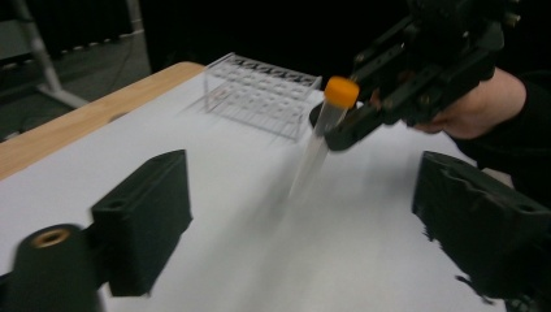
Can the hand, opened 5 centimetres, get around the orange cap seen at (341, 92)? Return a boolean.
true

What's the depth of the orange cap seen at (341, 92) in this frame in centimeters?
about 17.9 centimetres

